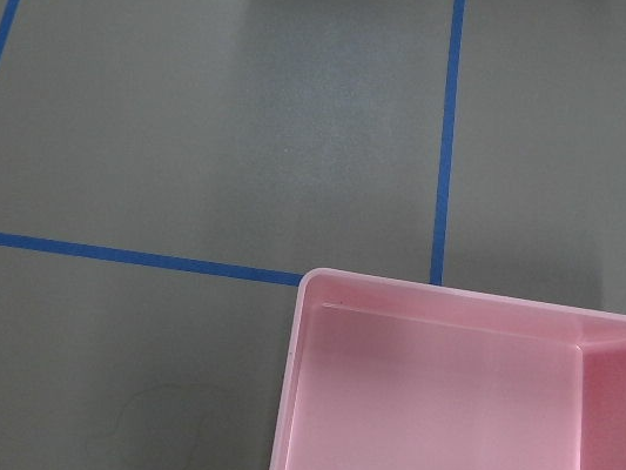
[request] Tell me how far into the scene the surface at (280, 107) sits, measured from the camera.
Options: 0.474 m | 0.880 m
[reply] 0.474 m
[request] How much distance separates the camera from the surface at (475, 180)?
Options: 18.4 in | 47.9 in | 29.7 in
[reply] 18.4 in
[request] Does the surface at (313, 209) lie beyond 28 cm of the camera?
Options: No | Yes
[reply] Yes
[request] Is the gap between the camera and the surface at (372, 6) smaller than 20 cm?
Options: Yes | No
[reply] No
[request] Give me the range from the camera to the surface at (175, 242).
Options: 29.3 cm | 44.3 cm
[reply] 44.3 cm
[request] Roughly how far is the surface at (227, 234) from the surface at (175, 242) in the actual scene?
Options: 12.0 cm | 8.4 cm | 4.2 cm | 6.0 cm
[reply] 4.2 cm
